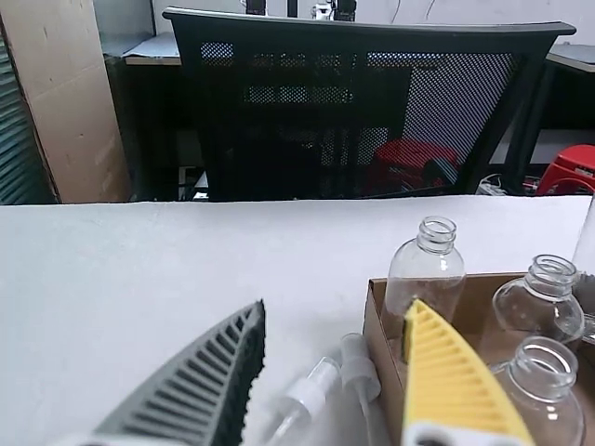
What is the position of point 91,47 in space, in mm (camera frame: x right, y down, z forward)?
(-743, -638, 1512)

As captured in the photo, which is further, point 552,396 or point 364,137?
point 364,137

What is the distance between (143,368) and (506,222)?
1.455ft

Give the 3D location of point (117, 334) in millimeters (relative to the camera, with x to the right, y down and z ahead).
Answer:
(-158, 95, 368)

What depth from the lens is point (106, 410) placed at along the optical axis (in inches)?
12.11

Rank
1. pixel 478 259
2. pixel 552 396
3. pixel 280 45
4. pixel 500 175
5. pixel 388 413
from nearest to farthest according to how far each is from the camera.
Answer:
pixel 552 396
pixel 388 413
pixel 478 259
pixel 280 45
pixel 500 175

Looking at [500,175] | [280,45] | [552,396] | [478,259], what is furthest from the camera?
[500,175]

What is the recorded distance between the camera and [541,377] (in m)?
0.181

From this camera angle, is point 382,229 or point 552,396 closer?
point 552,396

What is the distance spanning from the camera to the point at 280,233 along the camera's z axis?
49.2 centimetres

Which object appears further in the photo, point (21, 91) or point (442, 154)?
point (21, 91)

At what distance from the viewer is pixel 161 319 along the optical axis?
37.9 centimetres

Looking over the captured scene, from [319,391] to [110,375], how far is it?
0.549ft

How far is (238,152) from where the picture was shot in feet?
2.576

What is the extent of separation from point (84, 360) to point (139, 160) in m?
1.752

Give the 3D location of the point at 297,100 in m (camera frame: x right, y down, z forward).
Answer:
(-0.003, -0.215, 0.726)

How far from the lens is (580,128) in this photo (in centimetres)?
220.0

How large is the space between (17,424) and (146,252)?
0.674 ft

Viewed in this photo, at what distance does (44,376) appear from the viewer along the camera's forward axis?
336mm

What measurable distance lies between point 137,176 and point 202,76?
1366 mm

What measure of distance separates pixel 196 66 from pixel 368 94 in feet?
0.945

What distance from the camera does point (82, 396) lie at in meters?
0.318

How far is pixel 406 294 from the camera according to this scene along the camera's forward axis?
28.4 cm
